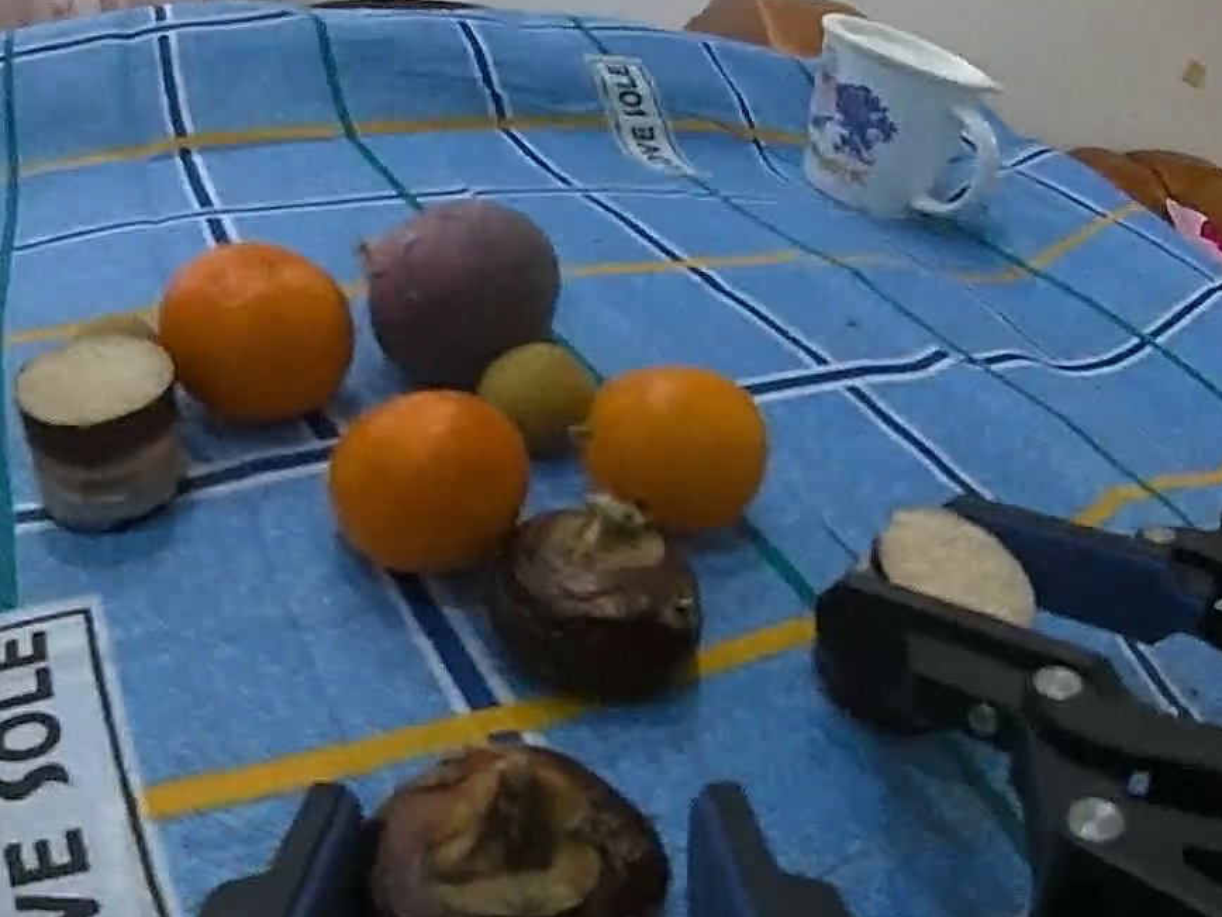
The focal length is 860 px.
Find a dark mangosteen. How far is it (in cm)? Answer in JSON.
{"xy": [518, 895], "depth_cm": 10.2}
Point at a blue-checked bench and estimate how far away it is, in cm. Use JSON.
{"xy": [905, 289], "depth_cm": 31.8}
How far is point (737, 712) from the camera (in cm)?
15.4
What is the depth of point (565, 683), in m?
0.147
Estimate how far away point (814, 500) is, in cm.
20.4
